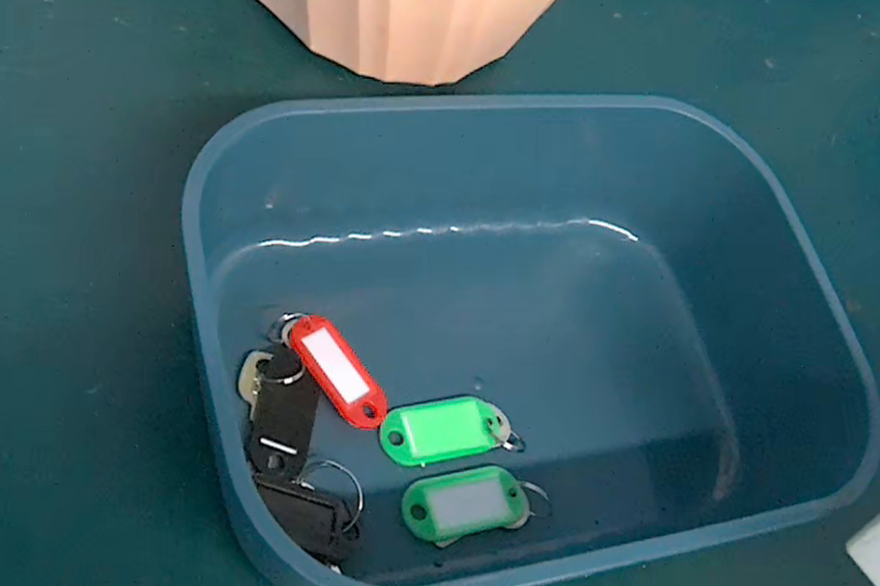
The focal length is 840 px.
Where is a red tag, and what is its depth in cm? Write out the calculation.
Pixel: (336, 371)
Opposite edges: (296, 318), (380, 425)
Size in pixels = √((380 - 296)² + (425 - 318)²) = 136 px
Physical size ≈ 4.8 cm
Depth = focal length × physical size / size in pixels = 840 × 4.8 / 136 = 29.6 cm
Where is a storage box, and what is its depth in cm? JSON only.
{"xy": [826, 329], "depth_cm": 31.9}
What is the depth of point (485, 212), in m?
0.356
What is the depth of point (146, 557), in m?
0.273
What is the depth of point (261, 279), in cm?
31.9
